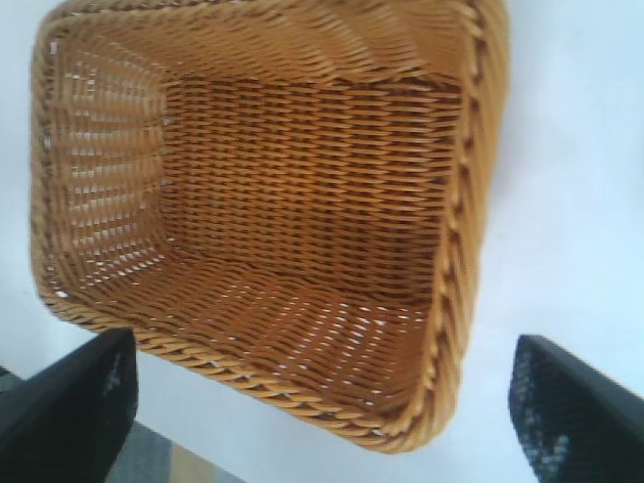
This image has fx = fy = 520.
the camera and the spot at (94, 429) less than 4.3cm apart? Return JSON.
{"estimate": false}
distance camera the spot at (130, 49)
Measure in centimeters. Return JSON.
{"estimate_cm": 31.7}
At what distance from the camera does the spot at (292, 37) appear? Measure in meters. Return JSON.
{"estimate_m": 0.246}
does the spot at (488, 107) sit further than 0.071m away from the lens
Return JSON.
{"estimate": true}
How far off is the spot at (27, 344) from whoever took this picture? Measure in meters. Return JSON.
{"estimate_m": 0.485}
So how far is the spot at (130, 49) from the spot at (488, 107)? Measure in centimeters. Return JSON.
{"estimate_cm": 23.3}
